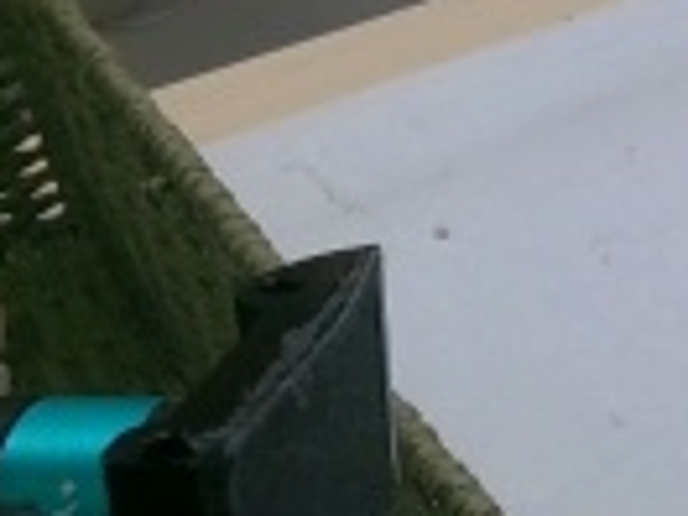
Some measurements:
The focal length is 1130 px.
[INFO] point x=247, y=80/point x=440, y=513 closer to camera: Point x=440, y=513.
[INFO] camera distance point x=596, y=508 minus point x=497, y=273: -7.4cm.
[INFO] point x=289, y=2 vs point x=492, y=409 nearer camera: Point x=492, y=409.
